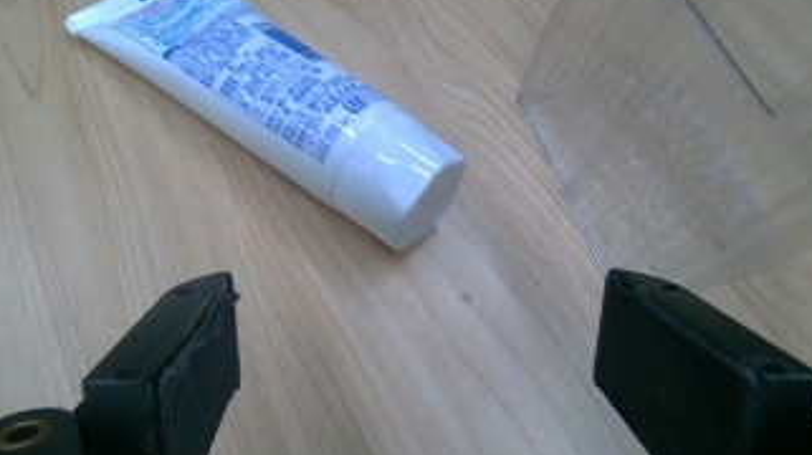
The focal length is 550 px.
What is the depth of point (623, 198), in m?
0.178
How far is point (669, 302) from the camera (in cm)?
8.3
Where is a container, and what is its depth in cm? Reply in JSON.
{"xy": [719, 115], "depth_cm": 13.4}
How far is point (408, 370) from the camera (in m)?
0.177
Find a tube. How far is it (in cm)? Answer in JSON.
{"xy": [271, 99], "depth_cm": 17.4}
